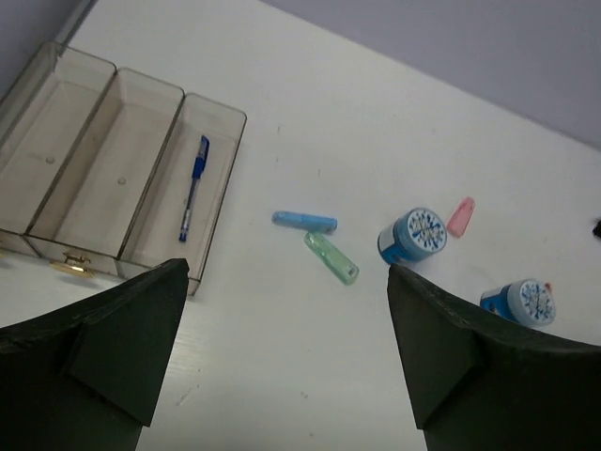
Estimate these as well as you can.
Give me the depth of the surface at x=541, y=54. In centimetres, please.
66.4 cm

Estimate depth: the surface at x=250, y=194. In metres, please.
0.485 m

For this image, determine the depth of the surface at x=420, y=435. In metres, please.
0.108 m

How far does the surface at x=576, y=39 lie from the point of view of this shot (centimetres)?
63.1 cm

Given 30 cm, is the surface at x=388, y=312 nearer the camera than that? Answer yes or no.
No

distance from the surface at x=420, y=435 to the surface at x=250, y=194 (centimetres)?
40.5 cm

